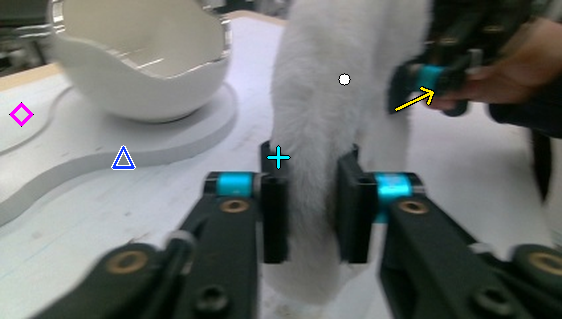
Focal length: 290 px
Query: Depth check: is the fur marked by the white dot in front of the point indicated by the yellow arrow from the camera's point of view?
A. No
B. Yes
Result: B
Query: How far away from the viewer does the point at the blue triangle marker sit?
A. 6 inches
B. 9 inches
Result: B
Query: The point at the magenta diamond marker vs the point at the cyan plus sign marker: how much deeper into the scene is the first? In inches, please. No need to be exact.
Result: 6 inches
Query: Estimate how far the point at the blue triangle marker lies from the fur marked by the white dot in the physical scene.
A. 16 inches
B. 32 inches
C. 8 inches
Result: C
